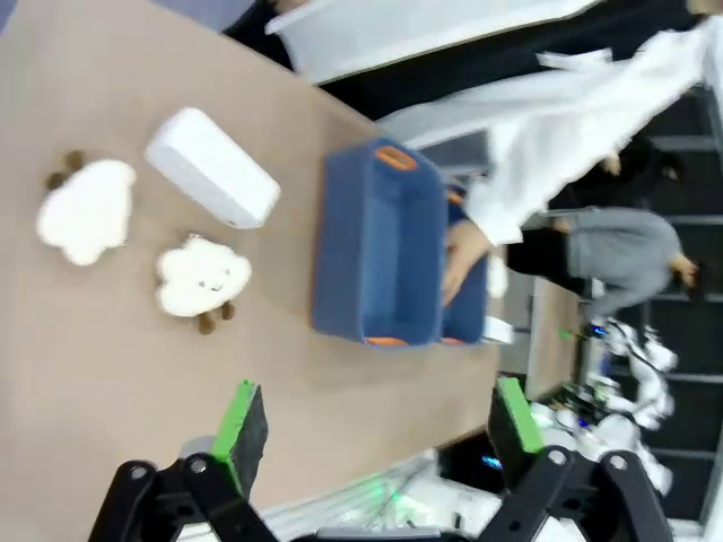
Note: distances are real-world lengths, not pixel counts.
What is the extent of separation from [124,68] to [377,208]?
0.425m

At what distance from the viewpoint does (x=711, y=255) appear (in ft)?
8.359

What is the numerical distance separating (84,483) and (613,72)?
0.870 m

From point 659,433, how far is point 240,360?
3.704 m

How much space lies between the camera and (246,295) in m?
0.467

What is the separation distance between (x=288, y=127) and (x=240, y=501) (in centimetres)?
50.8

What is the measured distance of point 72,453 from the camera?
0.296 m

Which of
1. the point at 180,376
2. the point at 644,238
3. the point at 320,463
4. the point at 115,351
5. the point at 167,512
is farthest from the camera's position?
the point at 644,238

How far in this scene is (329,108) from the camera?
575mm

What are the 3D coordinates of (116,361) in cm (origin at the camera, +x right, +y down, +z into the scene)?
(-23.7, 8.2, 34.3)

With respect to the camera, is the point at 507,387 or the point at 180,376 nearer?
the point at 507,387

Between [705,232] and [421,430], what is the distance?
342.3cm

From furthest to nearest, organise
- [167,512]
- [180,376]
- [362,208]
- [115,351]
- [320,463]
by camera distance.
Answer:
1. [320,463]
2. [362,208]
3. [180,376]
4. [115,351]
5. [167,512]

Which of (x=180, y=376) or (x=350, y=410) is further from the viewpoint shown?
(x=350, y=410)

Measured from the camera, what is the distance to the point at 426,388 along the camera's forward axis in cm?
77.5

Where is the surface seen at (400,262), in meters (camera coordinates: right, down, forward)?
(0.065, -0.024, 0.680)

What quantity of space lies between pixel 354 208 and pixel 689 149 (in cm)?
382.0

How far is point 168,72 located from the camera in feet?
1.231

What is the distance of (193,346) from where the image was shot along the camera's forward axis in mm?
411

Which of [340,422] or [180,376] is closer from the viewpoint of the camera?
[180,376]

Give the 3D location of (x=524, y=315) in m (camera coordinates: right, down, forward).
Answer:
(0.723, 0.170, 1.712)

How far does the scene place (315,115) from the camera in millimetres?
554

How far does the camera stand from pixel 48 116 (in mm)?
278
